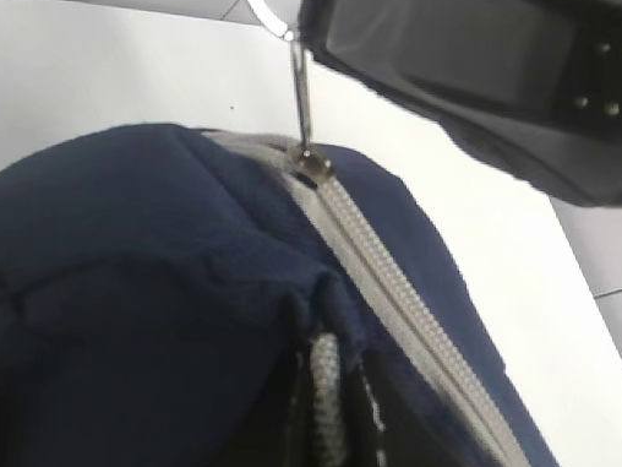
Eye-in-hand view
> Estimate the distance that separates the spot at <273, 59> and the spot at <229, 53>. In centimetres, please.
4 centimetres.
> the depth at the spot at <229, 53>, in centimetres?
41 centimetres.
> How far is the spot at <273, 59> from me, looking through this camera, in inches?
17 inches.
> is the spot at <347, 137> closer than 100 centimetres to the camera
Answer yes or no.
Yes.
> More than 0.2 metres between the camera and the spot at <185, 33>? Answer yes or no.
Yes.
